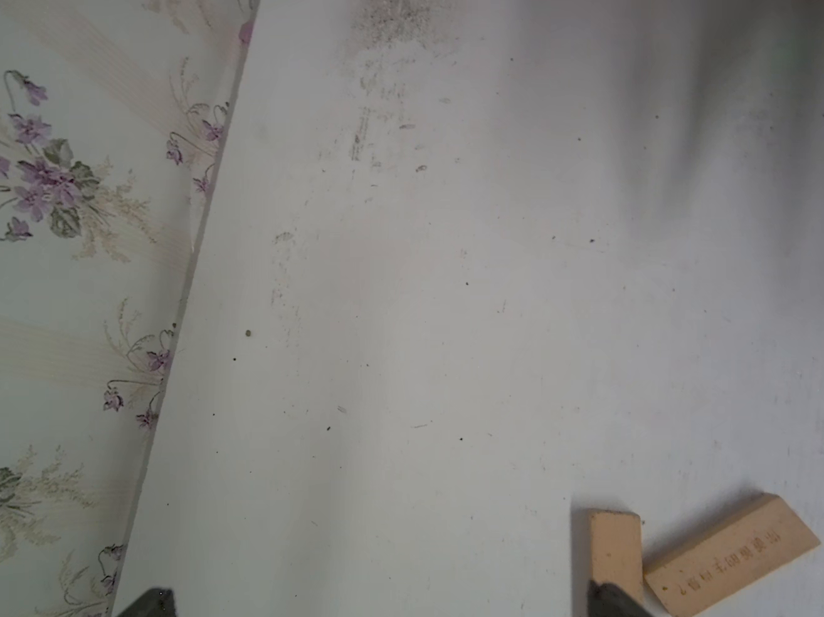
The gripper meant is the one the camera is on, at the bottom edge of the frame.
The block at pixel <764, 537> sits 22 cm from the gripper's fingertips.
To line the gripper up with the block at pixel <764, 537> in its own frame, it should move 19 cm right and 7 cm down.
